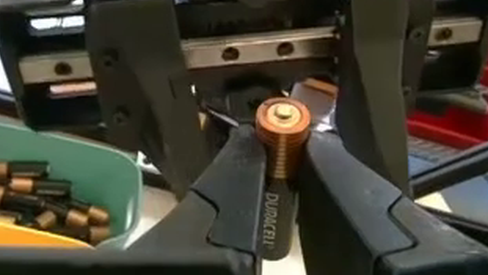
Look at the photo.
how long is the copper-topped battery @ <281, 115>
Roughly 1.6cm.
